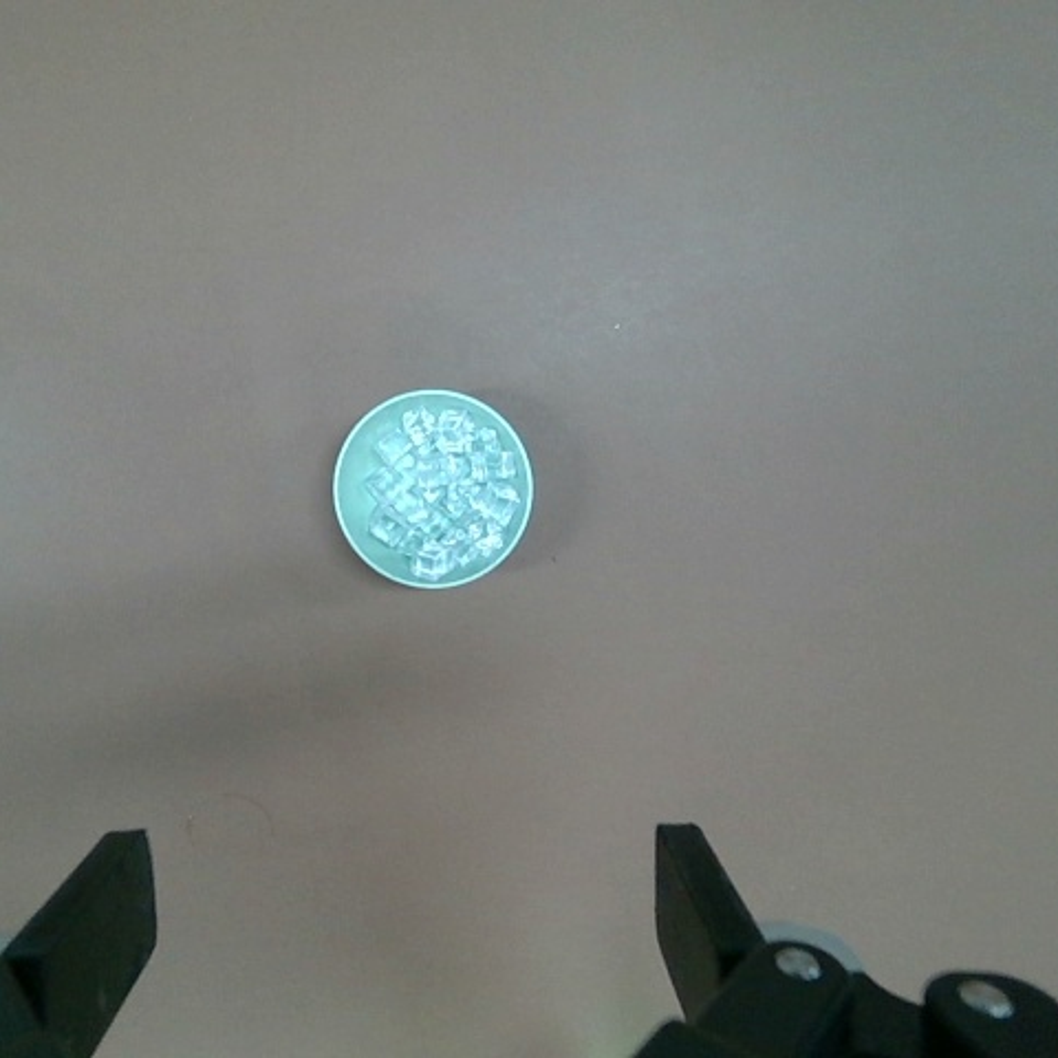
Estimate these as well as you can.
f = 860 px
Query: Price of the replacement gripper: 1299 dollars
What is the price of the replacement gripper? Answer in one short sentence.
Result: The replacement gripper costs 1299 dollars.
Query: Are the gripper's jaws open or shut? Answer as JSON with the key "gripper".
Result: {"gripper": "open"}
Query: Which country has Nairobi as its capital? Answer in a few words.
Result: Kenya
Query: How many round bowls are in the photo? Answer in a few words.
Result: Just one
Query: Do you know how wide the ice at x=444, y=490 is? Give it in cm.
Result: 9.7
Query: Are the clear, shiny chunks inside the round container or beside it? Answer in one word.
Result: Inside
